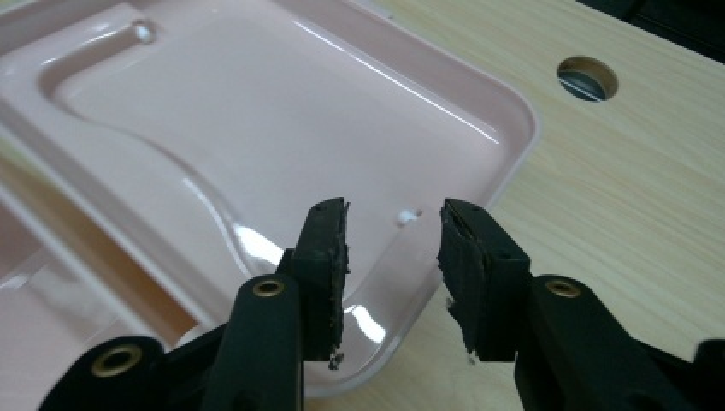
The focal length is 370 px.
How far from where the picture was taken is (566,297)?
6.7cm

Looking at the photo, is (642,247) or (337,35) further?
(642,247)

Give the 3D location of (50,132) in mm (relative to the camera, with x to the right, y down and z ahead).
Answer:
(-130, -30, 154)

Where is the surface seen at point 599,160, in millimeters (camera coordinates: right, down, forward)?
(175, -33, 273)

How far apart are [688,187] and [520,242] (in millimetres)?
135

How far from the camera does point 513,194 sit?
0.260 metres

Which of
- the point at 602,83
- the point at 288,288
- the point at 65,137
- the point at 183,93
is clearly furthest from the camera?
the point at 602,83

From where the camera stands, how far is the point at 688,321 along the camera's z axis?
0.739ft

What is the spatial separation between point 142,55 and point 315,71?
89mm

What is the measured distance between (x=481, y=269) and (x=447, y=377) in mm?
162

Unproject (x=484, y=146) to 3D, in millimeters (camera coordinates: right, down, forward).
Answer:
(59, -28, 179)

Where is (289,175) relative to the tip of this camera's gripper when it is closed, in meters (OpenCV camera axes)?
(-0.041, -0.020, 0.055)

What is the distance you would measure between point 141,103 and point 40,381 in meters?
0.166

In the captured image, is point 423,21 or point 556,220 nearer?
point 556,220

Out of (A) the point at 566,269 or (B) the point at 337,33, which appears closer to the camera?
(B) the point at 337,33

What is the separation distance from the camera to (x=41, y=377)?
0.678 feet

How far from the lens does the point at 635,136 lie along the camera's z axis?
11.12 inches

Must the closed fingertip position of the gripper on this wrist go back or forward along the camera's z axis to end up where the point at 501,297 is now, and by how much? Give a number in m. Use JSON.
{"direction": "back", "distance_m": 0.039}

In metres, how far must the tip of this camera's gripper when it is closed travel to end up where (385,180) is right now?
0.060

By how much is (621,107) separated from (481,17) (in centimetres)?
14.0

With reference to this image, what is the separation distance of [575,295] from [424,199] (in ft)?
0.328

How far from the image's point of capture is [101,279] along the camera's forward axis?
10.9cm

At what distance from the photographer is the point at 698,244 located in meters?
0.246

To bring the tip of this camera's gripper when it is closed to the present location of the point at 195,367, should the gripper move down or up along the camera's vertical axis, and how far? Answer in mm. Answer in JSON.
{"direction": "down", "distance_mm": 20}

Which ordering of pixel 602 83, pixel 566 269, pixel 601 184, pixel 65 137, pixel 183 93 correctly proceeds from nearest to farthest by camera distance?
pixel 65 137 < pixel 183 93 < pixel 566 269 < pixel 601 184 < pixel 602 83

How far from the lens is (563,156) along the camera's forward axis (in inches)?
10.78

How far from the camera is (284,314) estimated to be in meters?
0.062
